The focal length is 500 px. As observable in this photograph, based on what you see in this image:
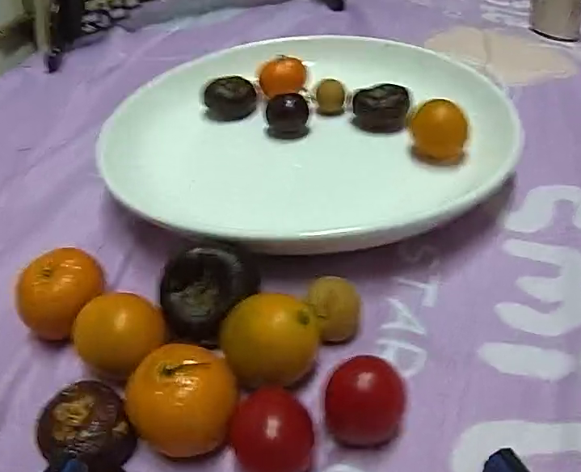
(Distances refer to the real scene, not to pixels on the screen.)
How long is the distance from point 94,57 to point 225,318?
50.9cm

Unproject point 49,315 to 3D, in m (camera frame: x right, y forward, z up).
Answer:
(-0.106, 0.199, -0.032)

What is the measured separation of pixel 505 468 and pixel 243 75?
1.145ft

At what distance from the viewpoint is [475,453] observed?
6.14 inches

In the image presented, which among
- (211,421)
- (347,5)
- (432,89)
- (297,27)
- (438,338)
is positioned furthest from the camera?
(347,5)

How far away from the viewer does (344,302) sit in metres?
0.195

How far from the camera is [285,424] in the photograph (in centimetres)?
15.0

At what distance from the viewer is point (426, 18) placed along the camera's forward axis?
21.50 inches

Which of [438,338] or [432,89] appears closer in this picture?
[438,338]

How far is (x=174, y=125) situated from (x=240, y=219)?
0.122 meters

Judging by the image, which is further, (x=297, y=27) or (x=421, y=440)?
(x=297, y=27)

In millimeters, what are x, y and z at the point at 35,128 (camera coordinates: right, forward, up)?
(-233, 413, 107)

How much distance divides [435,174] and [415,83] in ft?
0.372

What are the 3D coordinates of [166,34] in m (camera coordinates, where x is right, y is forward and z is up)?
(-0.157, 0.595, 0.266)

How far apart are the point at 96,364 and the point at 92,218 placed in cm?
12.8

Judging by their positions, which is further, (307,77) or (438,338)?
(307,77)

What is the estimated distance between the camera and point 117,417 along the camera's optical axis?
0.539 ft

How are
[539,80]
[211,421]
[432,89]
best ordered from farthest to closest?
[539,80], [432,89], [211,421]

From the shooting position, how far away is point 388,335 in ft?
0.658

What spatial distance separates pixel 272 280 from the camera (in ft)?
0.754

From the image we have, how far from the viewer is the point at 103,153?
27.6 centimetres

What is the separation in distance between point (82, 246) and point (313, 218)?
13.1 cm

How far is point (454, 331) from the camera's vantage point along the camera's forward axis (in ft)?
0.654
